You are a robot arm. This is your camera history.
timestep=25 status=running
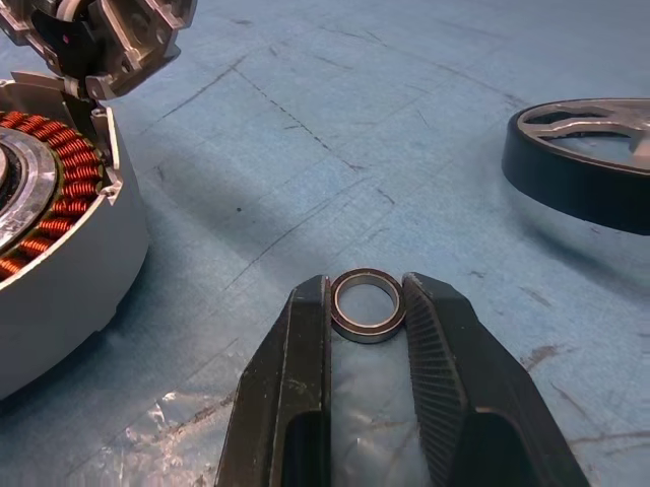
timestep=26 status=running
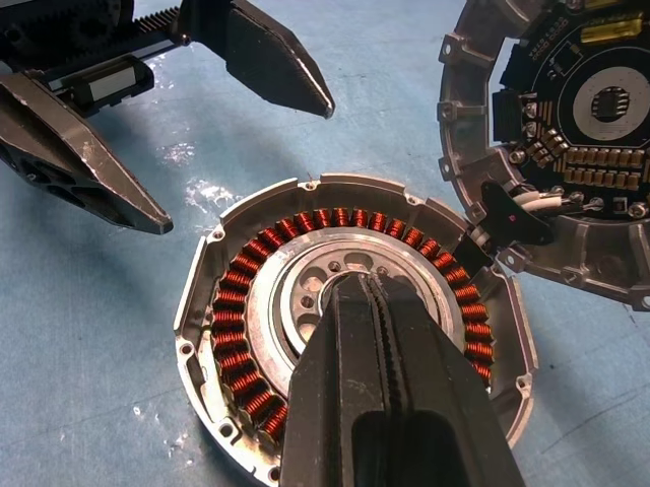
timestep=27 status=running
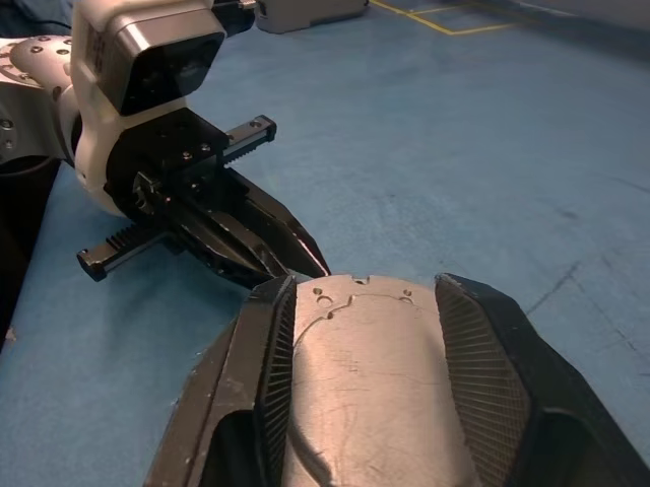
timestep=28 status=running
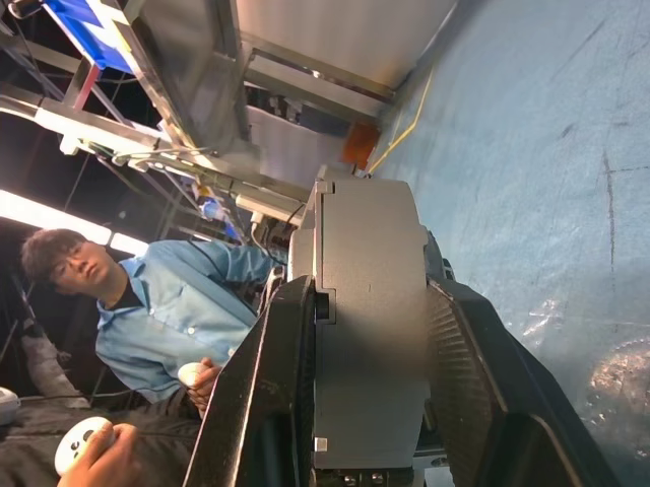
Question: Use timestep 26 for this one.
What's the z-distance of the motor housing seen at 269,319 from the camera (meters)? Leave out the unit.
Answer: 0.108

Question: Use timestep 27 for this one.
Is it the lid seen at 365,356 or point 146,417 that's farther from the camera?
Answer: point 146,417

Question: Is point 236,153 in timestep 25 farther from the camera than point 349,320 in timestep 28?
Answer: yes

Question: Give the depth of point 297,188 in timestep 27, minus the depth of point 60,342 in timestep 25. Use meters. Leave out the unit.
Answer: 0.197

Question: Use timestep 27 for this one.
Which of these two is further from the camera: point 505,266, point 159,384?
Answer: point 505,266

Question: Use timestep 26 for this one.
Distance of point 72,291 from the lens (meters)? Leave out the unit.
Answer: 0.134

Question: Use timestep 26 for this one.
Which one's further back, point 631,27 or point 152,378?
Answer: point 152,378

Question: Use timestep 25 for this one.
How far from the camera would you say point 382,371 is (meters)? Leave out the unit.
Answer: 0.093

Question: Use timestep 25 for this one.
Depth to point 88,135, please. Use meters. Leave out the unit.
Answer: 0.114

